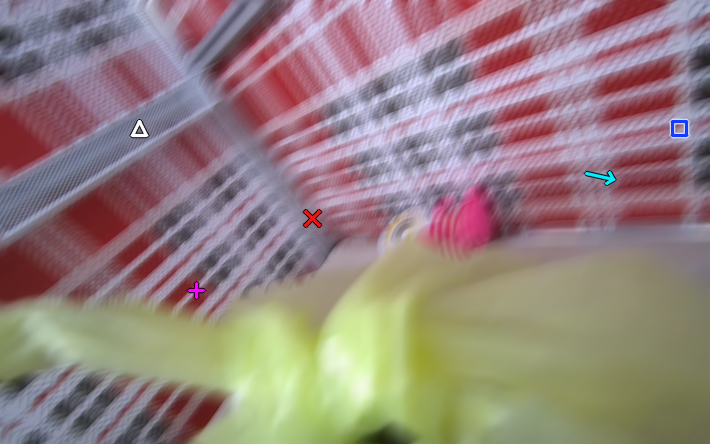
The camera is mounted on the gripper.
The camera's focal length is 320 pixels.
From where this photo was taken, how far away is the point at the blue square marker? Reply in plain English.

About 0.32 m.

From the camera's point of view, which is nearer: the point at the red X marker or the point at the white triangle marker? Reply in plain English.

Pretty sure it's the point at the white triangle marker.

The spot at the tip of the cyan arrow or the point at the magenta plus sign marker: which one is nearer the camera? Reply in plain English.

The spot at the tip of the cyan arrow, I think.

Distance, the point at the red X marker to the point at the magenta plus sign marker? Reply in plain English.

roughly 0.29 m

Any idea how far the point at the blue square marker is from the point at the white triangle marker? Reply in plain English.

approx 0.76 m

